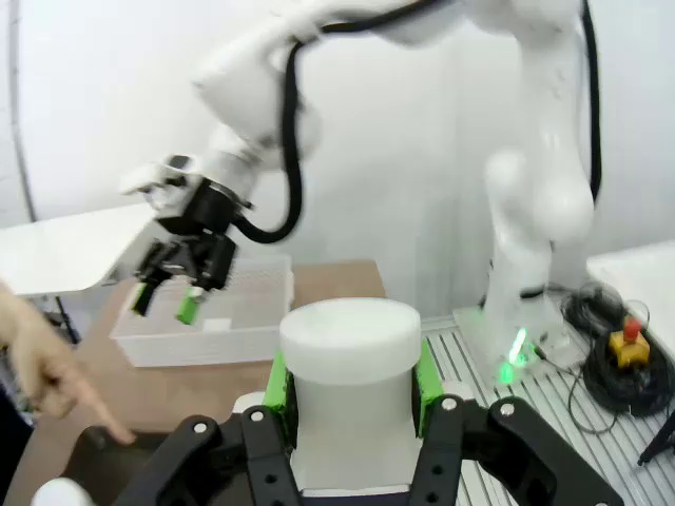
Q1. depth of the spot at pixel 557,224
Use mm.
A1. I'd estimate 515 mm.

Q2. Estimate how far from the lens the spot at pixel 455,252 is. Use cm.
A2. Somewhere near 165.4 cm.

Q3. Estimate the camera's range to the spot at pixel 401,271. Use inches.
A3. 65.3 in from the camera.

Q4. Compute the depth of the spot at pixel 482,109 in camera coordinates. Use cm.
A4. Depth: 137.1 cm.

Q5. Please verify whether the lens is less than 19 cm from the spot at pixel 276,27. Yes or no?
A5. No.

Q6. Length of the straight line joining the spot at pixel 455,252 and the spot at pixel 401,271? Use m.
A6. roughly 0.259 m

